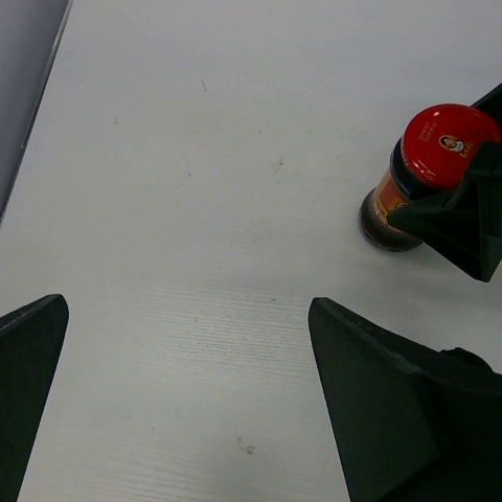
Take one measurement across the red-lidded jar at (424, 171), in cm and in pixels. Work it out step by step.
Actual span ≈ 13.8 cm
Edge pixels: (368, 240), (476, 109)
Span in pixels = √((476 - 368)² + (240 - 109)²) = 170 px
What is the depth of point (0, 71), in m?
0.47
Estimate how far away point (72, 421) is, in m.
0.36
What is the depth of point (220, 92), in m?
0.46
